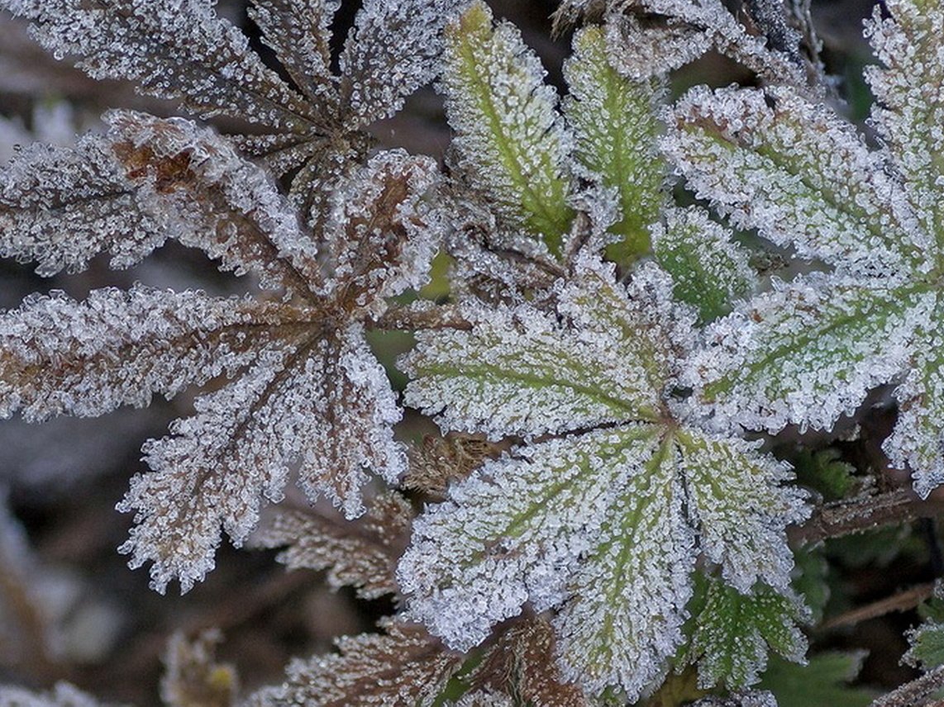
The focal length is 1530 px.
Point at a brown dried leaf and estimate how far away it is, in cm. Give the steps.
Pixel: (346, 543)
Endpoints: (255, 543), (405, 545)
Apparent size = √((405 - 255)² + (545 - 543)²) = 150 px
Real size ≈ 1.6 cm
Distance = focal length · real size / apparent size = 1530 · 1.6 / 150 = 16.3 cm
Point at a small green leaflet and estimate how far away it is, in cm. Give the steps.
Pixel: (616, 139)
Endpoints: (588, 26), (646, 253)
Apparent size = √((646 - 588)² + (253 - 26)²) = 234 px
Real size ≈ 2.3 cm
Distance = focal length · real size / apparent size = 1530 · 2.3 / 234 = 15.0 cm
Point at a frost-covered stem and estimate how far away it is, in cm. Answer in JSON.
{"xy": [421, 317], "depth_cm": 14.5}
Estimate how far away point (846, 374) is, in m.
0.137
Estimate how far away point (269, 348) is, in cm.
14.2
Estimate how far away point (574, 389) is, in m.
0.142
